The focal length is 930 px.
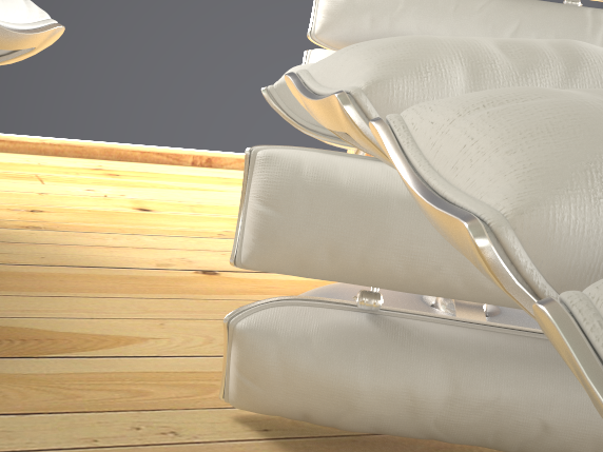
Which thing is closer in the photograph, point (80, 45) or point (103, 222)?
point (103, 222)

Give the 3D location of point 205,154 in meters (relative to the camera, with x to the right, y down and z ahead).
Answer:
(-0.27, -0.20, 2.59)

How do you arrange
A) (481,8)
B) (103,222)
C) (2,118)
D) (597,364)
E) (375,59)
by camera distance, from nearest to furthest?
(597,364) < (375,59) < (481,8) < (103,222) < (2,118)

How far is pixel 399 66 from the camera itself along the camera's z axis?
0.45 meters

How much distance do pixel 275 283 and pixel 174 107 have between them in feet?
3.62

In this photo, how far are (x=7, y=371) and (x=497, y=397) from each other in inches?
21.1

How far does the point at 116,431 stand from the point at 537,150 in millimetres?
740

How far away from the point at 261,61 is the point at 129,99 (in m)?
0.38

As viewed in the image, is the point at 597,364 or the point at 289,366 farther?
the point at 289,366

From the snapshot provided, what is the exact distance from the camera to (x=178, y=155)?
8.35 ft

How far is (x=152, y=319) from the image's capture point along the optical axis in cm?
130

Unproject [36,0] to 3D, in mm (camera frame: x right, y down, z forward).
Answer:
(-666, -567, 2340)

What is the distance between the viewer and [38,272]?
1.44 metres

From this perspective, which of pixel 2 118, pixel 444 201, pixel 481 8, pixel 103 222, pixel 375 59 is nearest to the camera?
pixel 444 201

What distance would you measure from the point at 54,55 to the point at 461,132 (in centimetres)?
220

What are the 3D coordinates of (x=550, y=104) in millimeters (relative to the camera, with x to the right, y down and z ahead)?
(90, -44, 332)

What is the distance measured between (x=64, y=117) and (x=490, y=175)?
2.25 metres

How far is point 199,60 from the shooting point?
252cm

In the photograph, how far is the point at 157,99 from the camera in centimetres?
251

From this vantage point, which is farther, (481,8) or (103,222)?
(103,222)

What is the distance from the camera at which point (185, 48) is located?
250 cm

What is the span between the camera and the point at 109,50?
7.98ft

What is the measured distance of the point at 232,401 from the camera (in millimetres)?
1014
